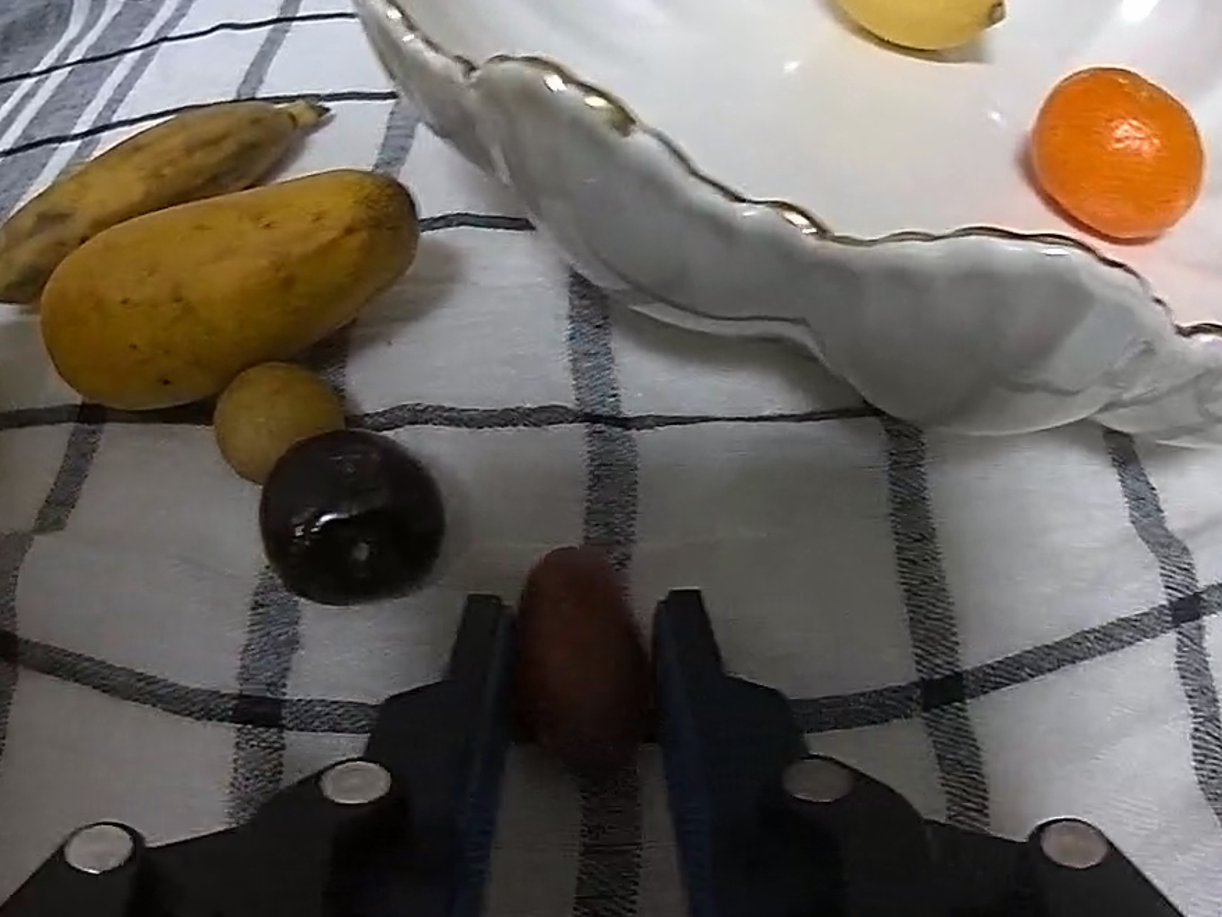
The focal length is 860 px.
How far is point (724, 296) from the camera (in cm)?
12.4
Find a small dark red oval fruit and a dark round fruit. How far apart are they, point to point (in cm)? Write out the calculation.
Small dark red oval fruit: at (579, 656), depth ≈ 11.2 cm
Dark round fruit: at (354, 517), depth ≈ 12.3 cm
Offset across the image ≈ 3.7 cm
Depth offset = 12.3 - 11.2 = 1.1 cm
Total distance = sqrt(offset across the image^2 + depth offset^2) = sqrt(3.7^2 + 1.1^2) = 3.9 cm
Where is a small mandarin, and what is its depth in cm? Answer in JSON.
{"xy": [1118, 152], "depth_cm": 16.7}
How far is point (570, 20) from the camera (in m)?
0.234
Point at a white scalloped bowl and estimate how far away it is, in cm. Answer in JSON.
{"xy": [847, 302], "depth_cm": 10.5}
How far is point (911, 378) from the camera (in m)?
0.119
